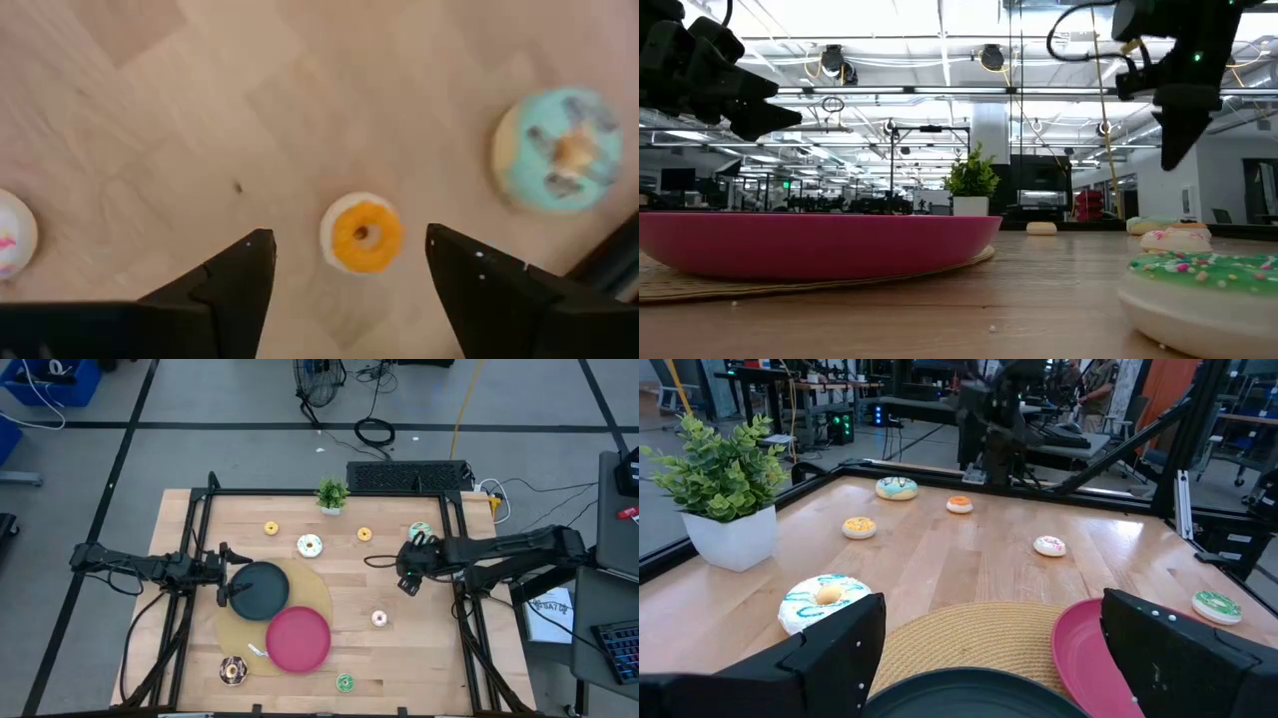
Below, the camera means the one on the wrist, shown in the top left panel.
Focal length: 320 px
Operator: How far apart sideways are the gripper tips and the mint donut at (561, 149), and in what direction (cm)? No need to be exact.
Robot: Estimate: 13cm right.
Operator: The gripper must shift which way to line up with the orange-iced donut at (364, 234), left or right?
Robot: It's right for the orange-iced donut at (364, 234).
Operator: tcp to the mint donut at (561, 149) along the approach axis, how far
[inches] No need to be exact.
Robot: 3in more.
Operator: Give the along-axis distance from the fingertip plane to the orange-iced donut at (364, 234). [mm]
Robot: Still 65mm.
